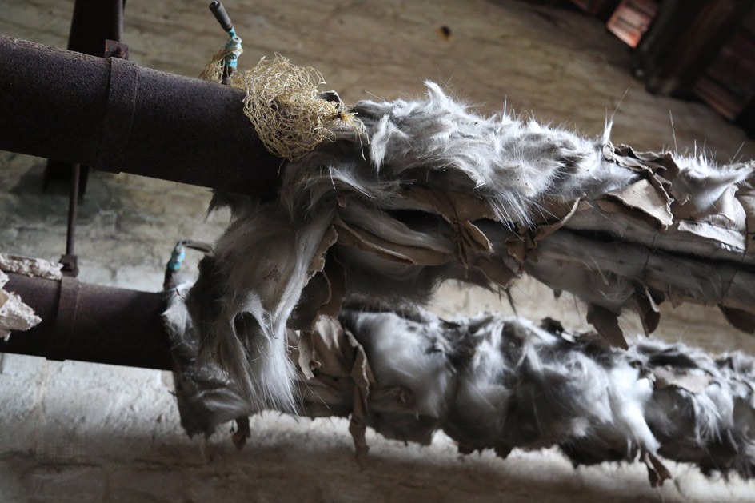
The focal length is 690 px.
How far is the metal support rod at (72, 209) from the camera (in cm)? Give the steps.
Edges: (77, 163), (69, 255)
Actual size: about 20.0 cm
Size in pixels = sqrt((77 - 69)^2 + (255 - 163)^2) = 92 px
Depth = focal length * actual size / size in pixels = 690 * 20.0 / 92 = 150.0 cm
